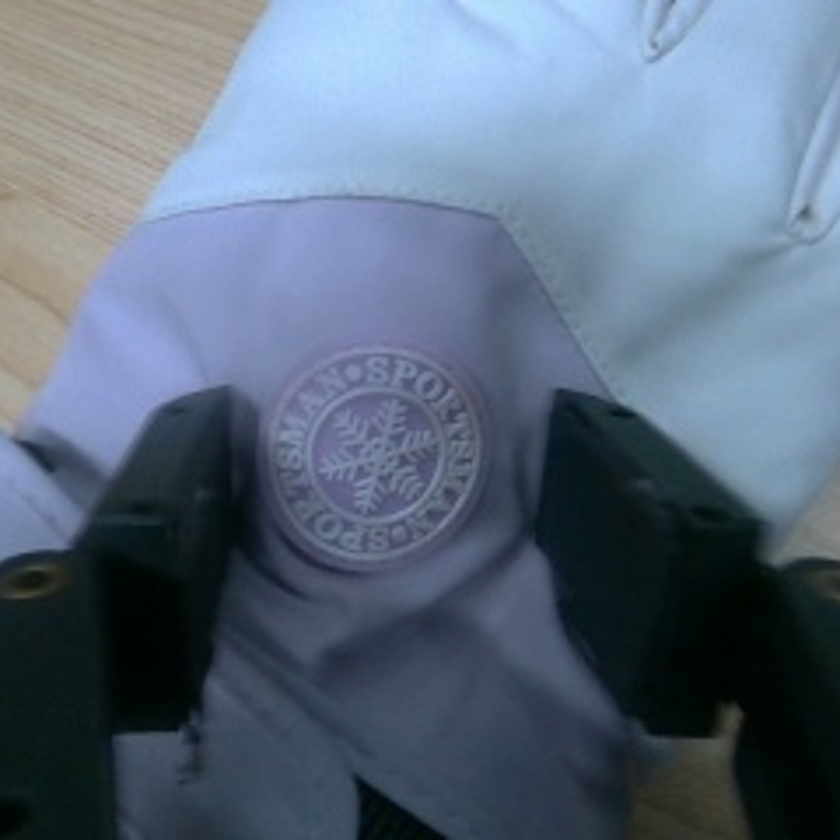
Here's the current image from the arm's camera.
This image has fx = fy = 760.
<question>gripper aperture needed for the round snowflake badge at column 372, row 446 in cm?</question>
<answer>2.7</answer>
<question>Depth of the round snowflake badge at column 372, row 446 from the viewer in cm?</question>
<answer>9.3</answer>
<question>Please tell me the depth of the glove at column 631, row 201 as seen from the camera. Answer in cm.</question>
<answer>10.4</answer>
<question>Please determine how far apart the round snowflake badge at column 372, row 446 and the glove at column 631, row 201 are. Answer in cm.</question>
<answer>5.0</answer>
